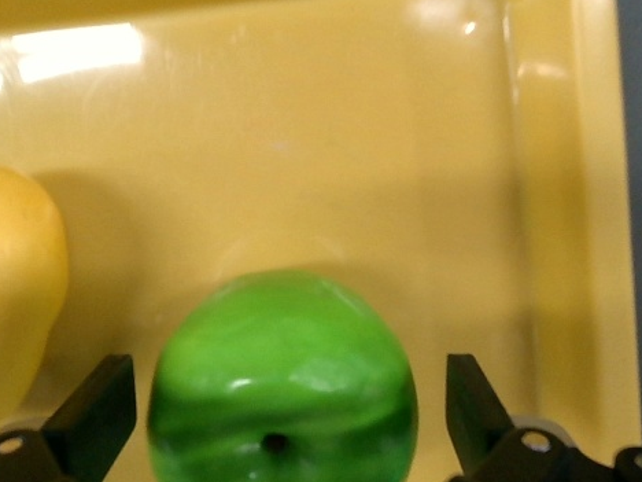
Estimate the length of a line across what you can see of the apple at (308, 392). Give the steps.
Real span ~ 7.0 cm
Opposite edges: (151, 392), (414, 392)
Span in the image = 414 - 151 = 263 px
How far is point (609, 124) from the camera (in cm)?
16.9
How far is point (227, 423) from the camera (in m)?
0.129
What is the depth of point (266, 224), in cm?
19.3
